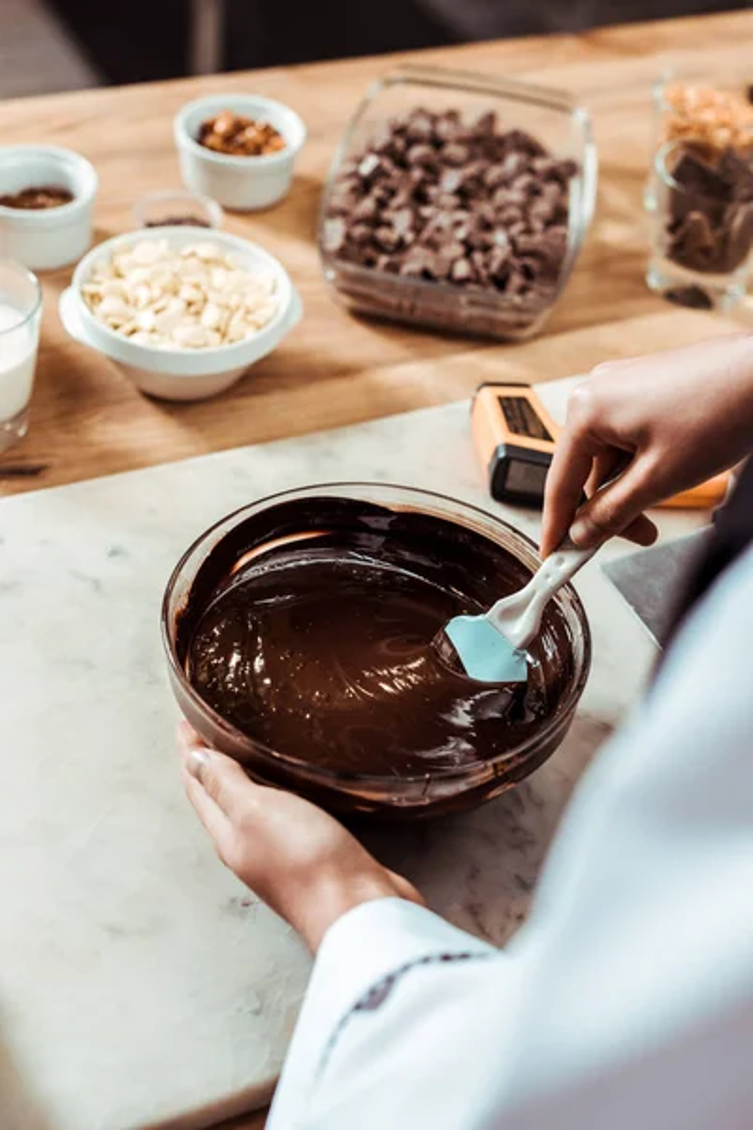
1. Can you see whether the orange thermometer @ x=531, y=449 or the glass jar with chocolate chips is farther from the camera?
The more distant is the glass jar with chocolate chips.
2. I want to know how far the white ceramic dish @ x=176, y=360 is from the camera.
Looks like 112.7 cm.
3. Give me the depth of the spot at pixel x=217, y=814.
89.3 cm from the camera.
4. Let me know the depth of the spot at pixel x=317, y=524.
Somewhere near 102.2 cm.
